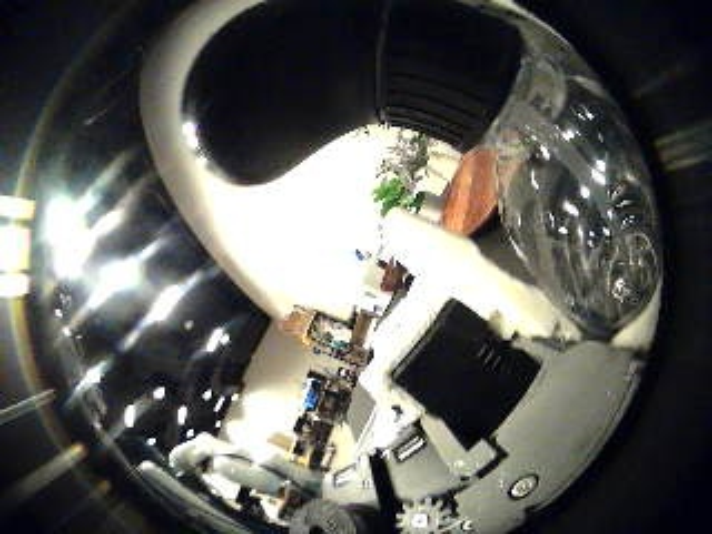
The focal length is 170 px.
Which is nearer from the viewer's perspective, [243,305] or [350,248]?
[350,248]

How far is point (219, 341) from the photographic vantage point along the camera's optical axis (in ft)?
10.946

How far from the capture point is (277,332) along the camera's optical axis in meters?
5.643

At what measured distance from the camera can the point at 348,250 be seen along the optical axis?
123.2 cm

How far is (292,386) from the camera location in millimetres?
4388

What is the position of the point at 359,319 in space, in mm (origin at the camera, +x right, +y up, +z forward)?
(46, -586, 1694)

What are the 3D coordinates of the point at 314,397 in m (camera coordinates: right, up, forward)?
(-1.110, -3.720, 3.785)

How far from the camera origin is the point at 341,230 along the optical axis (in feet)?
3.623

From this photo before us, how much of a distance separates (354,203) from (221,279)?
162.28 inches

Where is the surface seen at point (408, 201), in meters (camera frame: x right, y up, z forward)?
(0.149, 0.172, 0.442)

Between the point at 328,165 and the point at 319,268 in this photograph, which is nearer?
the point at 328,165

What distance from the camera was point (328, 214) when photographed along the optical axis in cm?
104.3

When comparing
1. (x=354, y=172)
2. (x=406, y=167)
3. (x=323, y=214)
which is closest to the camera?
(x=406, y=167)

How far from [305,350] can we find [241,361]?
2.279m

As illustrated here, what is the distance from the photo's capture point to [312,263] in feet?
4.979

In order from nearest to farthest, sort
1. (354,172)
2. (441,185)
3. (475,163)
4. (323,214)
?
(475,163) < (441,185) < (354,172) < (323,214)

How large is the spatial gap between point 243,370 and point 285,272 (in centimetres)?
540.5

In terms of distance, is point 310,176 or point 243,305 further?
point 243,305

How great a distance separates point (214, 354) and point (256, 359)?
1.854 metres

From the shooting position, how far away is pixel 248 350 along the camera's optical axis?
4638 mm

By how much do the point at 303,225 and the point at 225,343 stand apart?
480.4cm

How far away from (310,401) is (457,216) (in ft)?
17.586

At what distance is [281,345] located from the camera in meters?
5.315
